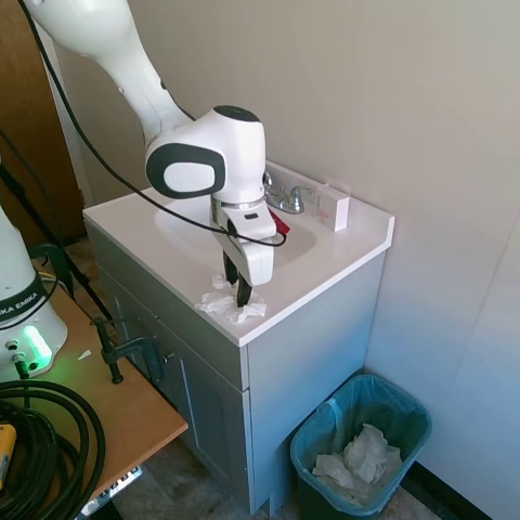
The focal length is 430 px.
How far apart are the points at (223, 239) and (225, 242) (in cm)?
1.1
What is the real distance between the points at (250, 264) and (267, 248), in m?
0.036
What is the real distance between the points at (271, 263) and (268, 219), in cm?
7.1
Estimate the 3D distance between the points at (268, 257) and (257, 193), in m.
0.102
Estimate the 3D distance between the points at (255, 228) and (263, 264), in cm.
6.2
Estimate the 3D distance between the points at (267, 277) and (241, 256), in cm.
5.6
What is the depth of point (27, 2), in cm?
46.8
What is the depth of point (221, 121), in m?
0.596
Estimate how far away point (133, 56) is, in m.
0.593
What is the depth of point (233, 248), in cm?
71.8
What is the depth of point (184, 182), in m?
0.603
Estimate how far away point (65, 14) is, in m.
0.464
